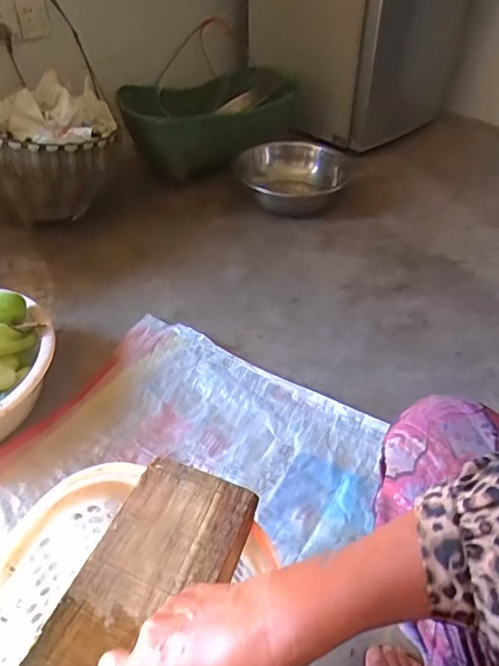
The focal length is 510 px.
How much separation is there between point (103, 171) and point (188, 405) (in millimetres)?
687

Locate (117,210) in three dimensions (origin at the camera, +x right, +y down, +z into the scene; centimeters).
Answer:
(-35.1, -32.5, 135.0)

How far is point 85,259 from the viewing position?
1.387m

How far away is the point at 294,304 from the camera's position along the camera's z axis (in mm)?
1190

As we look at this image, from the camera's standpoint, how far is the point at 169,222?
141.9 cm

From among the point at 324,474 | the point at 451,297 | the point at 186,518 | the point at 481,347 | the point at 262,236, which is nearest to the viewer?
the point at 186,518

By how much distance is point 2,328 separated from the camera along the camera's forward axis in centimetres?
86.5

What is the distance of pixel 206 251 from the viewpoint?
1405 millimetres

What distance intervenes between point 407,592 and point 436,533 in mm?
38

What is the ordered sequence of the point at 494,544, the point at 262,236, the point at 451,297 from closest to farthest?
1. the point at 494,544
2. the point at 451,297
3. the point at 262,236

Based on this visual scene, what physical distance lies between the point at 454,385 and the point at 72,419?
719mm

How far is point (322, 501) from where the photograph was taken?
81.8 centimetres

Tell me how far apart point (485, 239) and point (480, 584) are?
3.968ft

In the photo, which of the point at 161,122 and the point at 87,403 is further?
the point at 161,122

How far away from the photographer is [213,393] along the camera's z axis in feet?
3.147

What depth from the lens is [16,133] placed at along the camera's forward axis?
123.2 centimetres

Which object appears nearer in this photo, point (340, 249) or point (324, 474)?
point (324, 474)

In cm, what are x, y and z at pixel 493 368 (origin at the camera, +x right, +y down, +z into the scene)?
(50.1, 7.2, 104.8)

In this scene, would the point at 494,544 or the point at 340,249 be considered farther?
the point at 340,249

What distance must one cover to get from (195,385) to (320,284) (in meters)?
0.443

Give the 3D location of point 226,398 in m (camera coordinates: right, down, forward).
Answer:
(-0.042, 0.122, 0.948)

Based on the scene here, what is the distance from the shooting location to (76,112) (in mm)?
1261

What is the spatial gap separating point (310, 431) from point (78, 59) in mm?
1109
